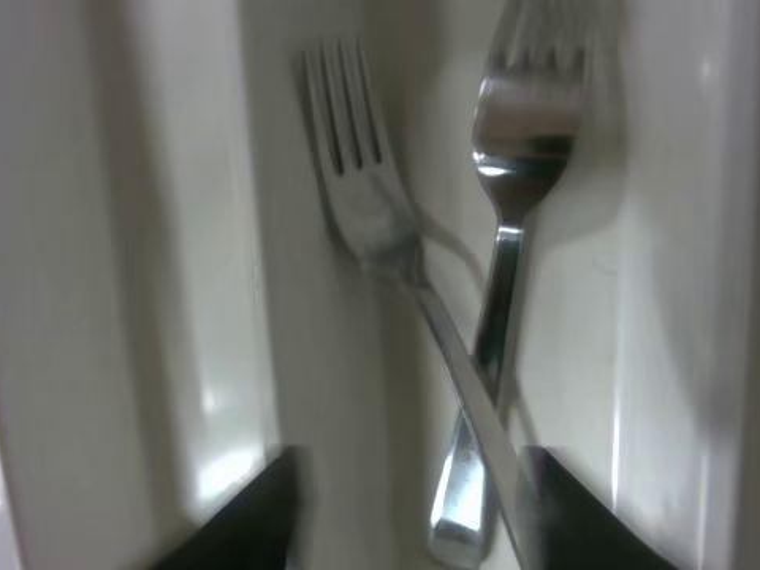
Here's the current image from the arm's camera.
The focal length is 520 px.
lateral/vertical alignment correction for the fork @ (x=529, y=113)
No need to be exact. Tell me briefly.
Roughly 3 centimetres right and 5 centimetres up.
Would moving the gripper 4 centimetres in its pointing direction leave it still before the fork @ (x=529, y=113)?
Yep
